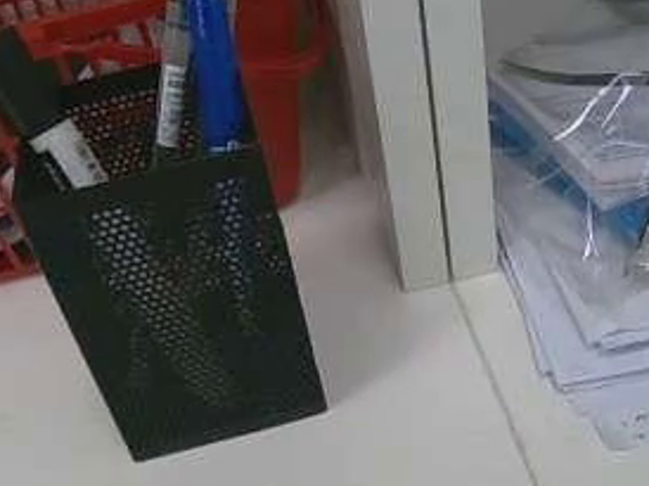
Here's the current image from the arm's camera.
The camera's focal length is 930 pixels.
How do the spot at pixel 36,252 and the spot at pixel 320,283 compare, which is closer to the camera?
the spot at pixel 36,252

Is it more than 18 cm from the camera to the spot at pixel 484,278? Yes or no?
yes

What distance is the spot at pixel 193,200 from the camera at? (Unit: centimeters)
26.9 cm

Who's farther from the camera here, the spot at pixel 114,219 or the spot at pixel 515,5?
the spot at pixel 515,5

Give the depth of the spot at pixel 472,288 relative to the camera. (Unit: centimeters)
36.6 cm

